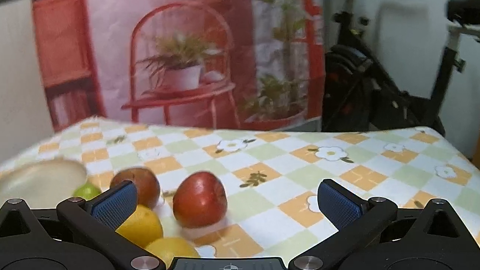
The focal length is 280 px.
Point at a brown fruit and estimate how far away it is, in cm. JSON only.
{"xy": [144, 179], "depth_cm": 31.6}
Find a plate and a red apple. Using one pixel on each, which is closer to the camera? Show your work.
Plate: at (45, 183), depth ≈ 38.7 cm
Red apple: at (199, 203), depth ≈ 27.4 cm
Depths: 27.4 < 38.7
Closer: red apple
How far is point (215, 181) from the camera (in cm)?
30.3
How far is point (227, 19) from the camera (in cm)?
106.3
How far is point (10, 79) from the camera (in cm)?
98.0
